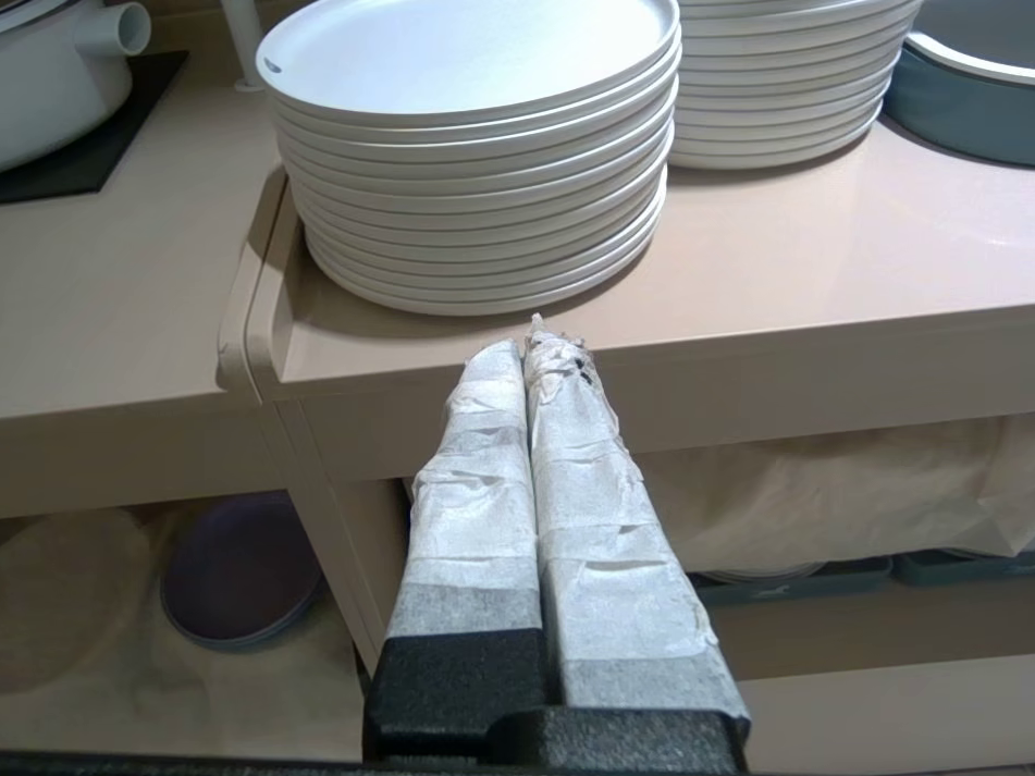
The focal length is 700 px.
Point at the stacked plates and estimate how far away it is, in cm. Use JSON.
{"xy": [473, 140], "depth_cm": 32.8}
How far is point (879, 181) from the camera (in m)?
0.471
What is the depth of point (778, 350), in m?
0.395
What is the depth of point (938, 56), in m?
0.468
